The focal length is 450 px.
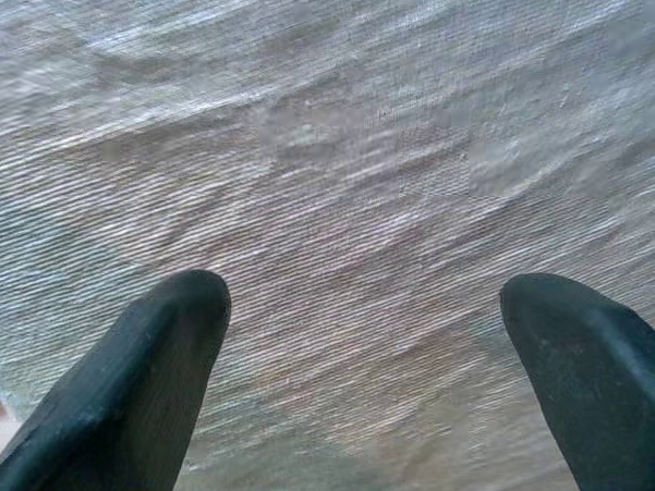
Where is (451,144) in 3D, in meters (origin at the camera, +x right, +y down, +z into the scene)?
(0.038, -0.031, 0.137)

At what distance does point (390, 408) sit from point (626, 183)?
4.57 inches

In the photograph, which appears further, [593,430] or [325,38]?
[325,38]

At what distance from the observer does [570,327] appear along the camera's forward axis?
74 mm

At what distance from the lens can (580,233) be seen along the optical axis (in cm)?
15.1

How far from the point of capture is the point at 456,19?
0.407 ft

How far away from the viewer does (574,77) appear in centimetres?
13.3

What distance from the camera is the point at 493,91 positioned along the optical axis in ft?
0.433

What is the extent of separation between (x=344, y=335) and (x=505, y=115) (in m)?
0.090

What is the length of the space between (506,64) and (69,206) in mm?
138

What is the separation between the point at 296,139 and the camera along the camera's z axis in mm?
133

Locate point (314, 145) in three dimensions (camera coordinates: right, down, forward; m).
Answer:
(-0.004, -0.030, 0.134)

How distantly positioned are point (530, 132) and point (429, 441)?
0.411 ft

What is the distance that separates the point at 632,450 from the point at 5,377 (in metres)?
0.184

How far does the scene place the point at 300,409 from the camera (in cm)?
17.1

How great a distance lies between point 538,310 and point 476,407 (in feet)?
0.348

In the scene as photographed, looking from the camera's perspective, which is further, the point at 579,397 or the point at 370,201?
the point at 370,201

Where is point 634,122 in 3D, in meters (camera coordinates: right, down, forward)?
(0.098, -0.039, 0.140)

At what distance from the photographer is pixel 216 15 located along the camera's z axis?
0.120 m

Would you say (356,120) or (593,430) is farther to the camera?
(356,120)

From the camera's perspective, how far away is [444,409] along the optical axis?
174 millimetres
